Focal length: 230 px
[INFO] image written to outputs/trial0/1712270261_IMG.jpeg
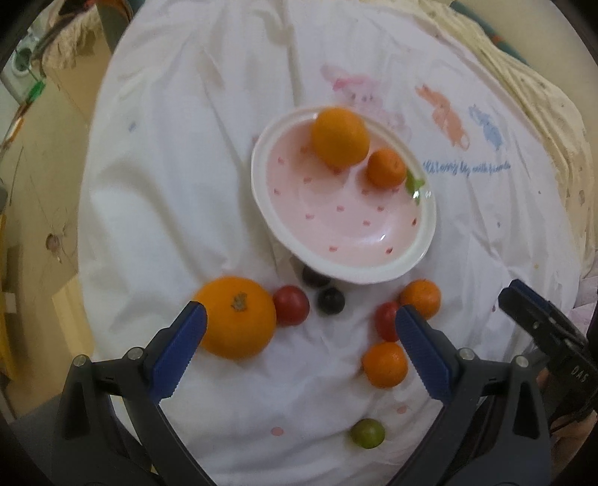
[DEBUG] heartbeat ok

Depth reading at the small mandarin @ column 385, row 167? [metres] 0.218 metres.
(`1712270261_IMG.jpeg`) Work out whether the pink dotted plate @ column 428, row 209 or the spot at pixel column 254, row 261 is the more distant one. The pink dotted plate @ column 428, row 209.
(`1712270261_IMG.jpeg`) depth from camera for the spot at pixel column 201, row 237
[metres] 0.172 metres.
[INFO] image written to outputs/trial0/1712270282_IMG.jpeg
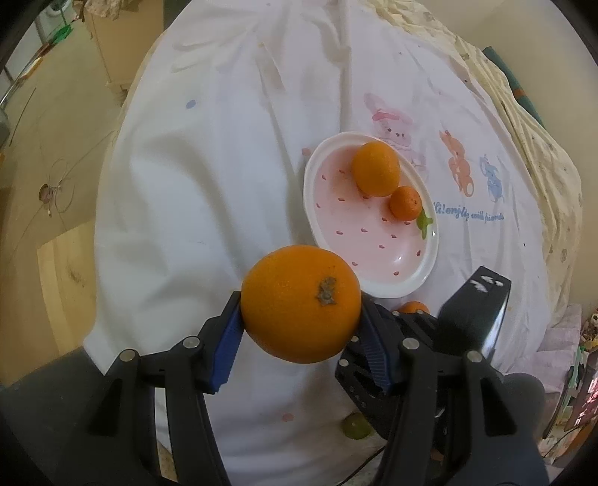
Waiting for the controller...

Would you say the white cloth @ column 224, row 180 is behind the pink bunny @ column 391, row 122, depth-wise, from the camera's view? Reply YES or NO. NO.
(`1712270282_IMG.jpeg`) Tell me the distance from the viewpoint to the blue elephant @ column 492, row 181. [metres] 0.392 metres.
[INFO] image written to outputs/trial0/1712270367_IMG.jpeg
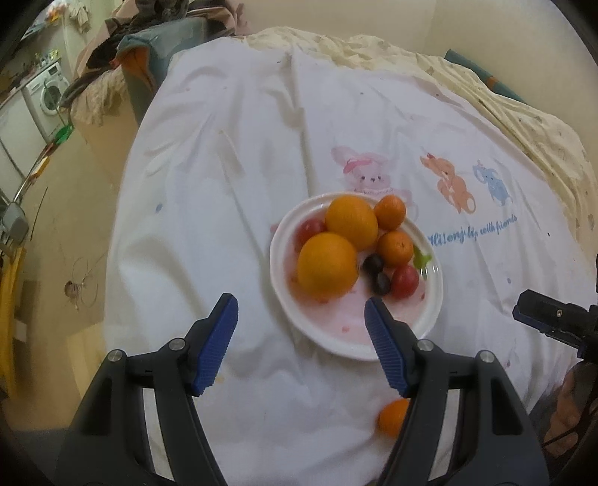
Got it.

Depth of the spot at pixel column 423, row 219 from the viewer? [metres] 0.294 metres.
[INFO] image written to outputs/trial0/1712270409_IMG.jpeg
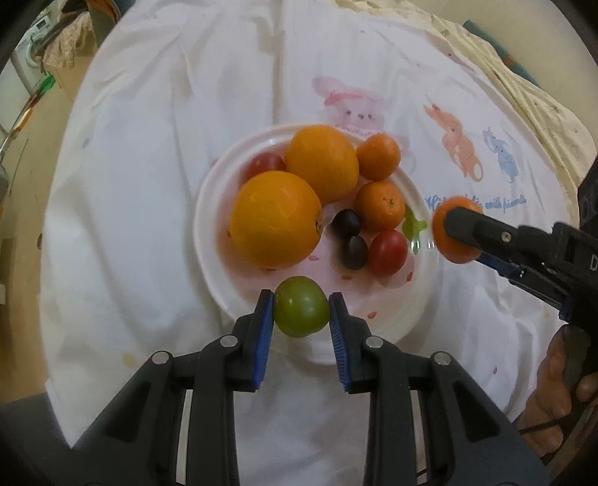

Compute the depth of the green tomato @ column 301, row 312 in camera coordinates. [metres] 0.106 metres.
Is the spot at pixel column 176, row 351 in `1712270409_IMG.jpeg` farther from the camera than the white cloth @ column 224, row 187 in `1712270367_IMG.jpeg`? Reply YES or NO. NO.
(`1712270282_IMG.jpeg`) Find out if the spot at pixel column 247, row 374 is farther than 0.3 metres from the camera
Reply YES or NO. NO.
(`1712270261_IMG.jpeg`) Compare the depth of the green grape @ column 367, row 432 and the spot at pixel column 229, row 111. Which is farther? The spot at pixel column 229, row 111.
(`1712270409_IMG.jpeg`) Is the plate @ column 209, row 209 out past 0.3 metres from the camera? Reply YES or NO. NO.
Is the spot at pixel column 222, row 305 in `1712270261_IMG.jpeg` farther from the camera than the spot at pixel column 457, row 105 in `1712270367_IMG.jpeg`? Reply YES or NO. NO.
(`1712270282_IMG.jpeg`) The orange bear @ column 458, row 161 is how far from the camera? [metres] 0.354 metres.
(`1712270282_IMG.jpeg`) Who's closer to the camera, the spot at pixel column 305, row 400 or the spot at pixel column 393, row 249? The spot at pixel column 305, row 400.
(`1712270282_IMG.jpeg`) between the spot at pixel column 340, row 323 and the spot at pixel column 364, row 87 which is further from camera The spot at pixel column 364, row 87.
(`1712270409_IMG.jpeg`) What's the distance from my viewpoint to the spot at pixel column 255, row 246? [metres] 0.126 metres.
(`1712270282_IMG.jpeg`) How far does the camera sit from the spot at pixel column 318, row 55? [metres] 0.275 metres.
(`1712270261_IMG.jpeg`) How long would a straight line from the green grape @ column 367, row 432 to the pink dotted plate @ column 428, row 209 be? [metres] 0.236 metres.
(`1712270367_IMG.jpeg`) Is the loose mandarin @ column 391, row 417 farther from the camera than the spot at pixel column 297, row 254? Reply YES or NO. NO.
